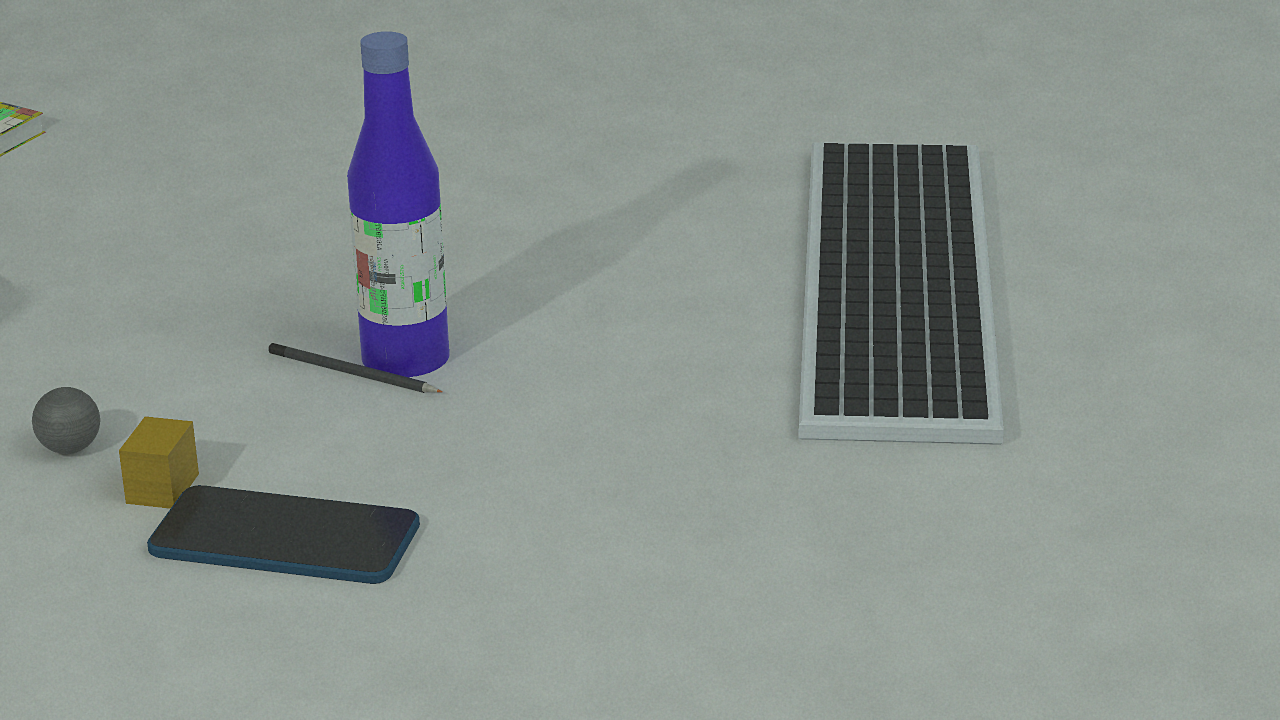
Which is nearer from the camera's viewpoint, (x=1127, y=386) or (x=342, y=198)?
(x=1127, y=386)

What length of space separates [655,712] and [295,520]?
286mm

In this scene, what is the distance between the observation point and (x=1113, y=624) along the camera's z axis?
1476 mm

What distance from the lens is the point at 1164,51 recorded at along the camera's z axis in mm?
2213

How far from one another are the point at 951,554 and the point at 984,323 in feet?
0.878

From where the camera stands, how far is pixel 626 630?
4.849 ft

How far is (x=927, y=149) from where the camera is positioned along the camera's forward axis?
2.005m

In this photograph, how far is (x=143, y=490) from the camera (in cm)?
159.7

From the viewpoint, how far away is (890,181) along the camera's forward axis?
1.956m

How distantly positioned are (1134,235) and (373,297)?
0.577 m

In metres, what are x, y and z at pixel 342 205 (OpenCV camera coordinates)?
(-0.227, -0.118, 1.974)

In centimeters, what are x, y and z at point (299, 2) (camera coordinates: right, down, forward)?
(-30.9, -32.5, 234.6)

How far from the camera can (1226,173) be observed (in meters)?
1.998

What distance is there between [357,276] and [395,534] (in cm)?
23.4

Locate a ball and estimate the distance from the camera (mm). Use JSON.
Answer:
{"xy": [66, 420], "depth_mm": 1633}

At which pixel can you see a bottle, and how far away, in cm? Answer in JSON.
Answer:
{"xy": [396, 222], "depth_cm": 168.2}

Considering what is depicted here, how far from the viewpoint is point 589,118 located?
2109mm

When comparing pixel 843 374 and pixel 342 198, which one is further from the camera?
pixel 342 198

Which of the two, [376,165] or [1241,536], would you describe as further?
[376,165]
